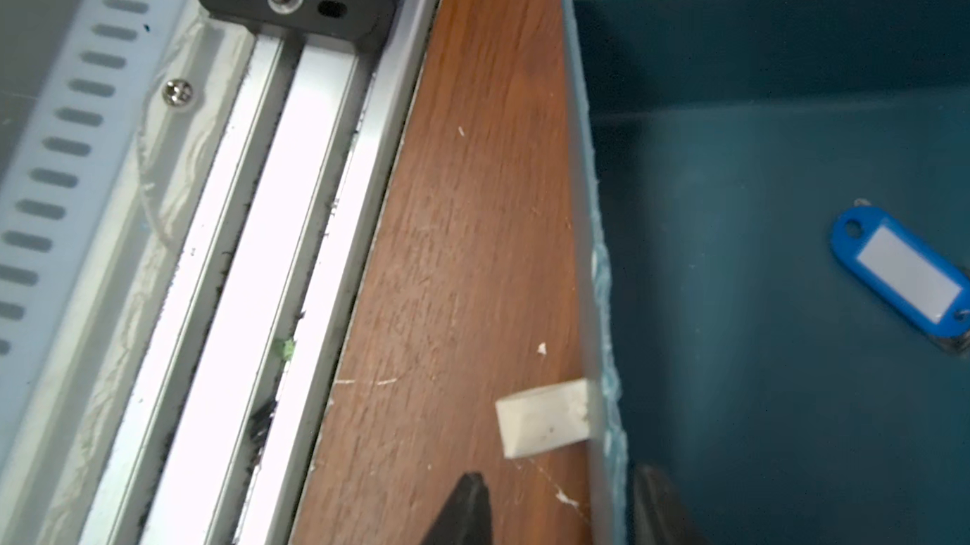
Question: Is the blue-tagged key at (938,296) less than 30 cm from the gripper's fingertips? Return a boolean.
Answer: True

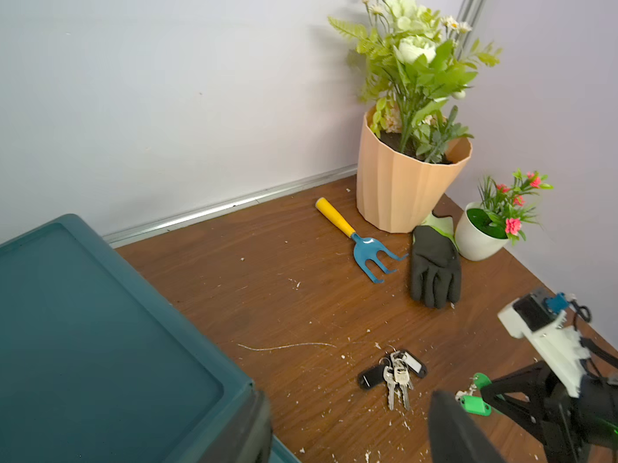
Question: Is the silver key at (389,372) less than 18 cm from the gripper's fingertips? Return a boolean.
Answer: False

